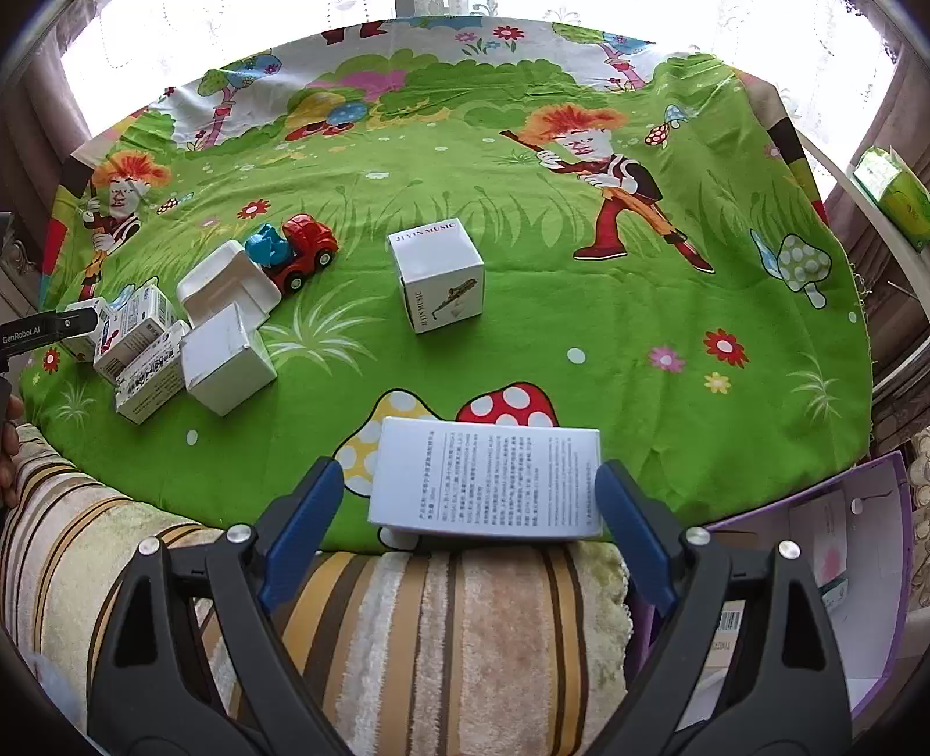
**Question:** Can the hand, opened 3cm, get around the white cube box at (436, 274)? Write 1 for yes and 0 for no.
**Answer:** 0

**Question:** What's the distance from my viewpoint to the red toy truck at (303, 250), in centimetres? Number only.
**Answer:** 20.8

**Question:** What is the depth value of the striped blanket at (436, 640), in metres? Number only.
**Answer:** 0.082

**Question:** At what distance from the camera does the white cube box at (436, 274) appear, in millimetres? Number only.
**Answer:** 164

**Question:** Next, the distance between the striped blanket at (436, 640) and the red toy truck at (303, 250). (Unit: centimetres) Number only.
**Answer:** 22.2

